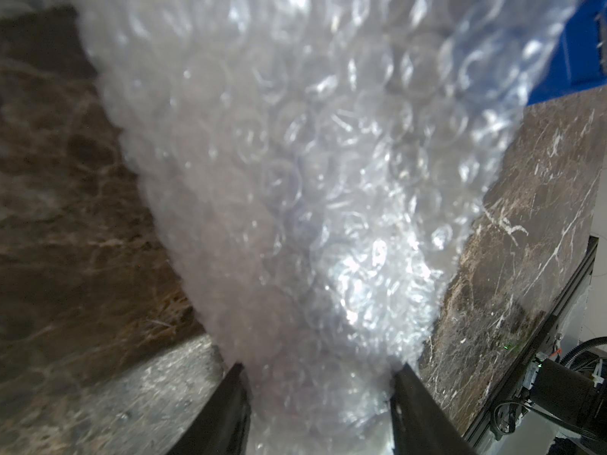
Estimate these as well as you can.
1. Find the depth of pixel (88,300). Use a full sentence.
The z-distance from the camera to pixel (88,300) is 8.7cm.
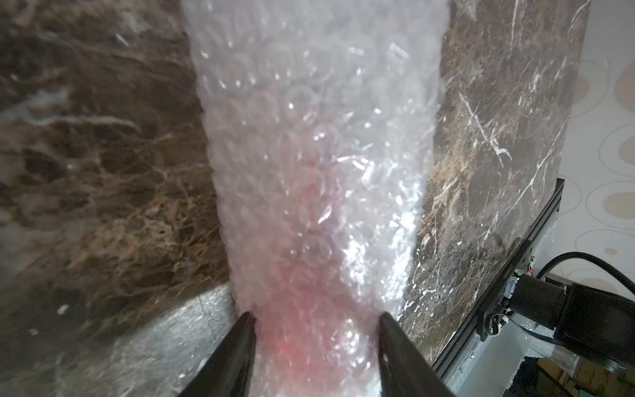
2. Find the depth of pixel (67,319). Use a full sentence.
The z-distance from the camera to pixel (67,319) is 8.0cm.
